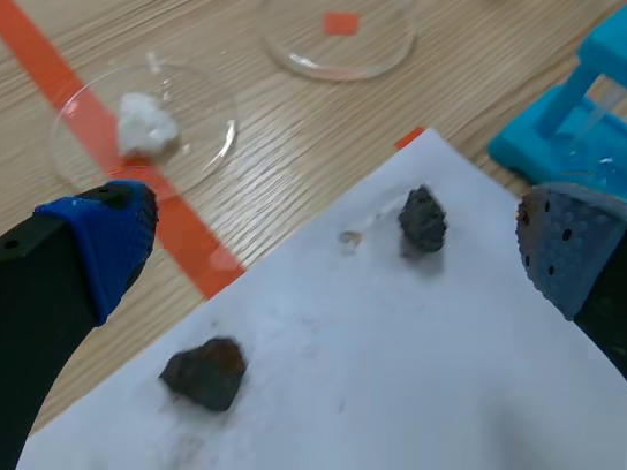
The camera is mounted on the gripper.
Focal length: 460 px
the dark grey mineral at <421, 220>/the brown mineral at <206, 369> farther from lens = dark grey mineral
depth at the petri dish at <338, 23> (meters) = 0.270
the white mineral at <145, 126> aperture needed (meters) = 0.028
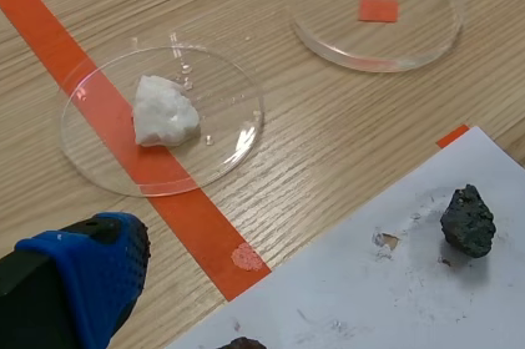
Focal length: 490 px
depth at the dark grey mineral at <468, 222> (meters) = 0.178
the dark grey mineral at <468, 222> aperture needed (meters) = 0.018
